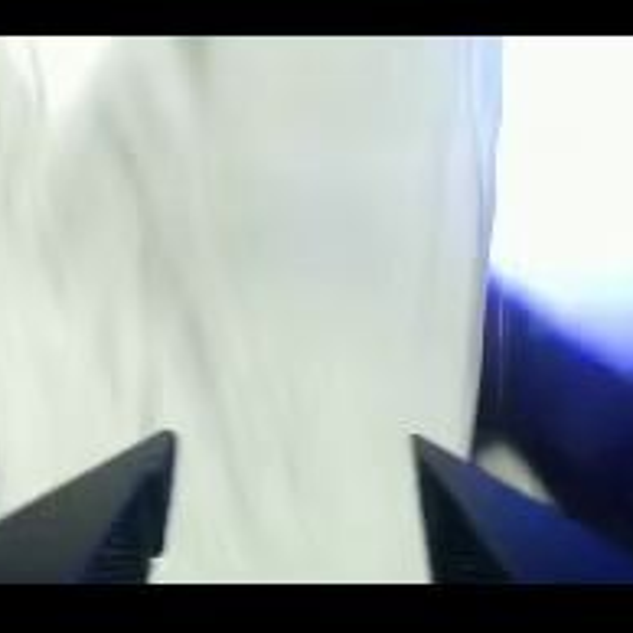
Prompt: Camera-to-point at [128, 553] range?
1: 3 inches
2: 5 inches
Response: 2

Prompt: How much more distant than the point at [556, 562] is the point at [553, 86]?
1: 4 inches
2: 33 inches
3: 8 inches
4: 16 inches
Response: 3

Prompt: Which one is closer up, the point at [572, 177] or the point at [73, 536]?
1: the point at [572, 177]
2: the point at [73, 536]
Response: 2

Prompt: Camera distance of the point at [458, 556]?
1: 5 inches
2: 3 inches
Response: 1

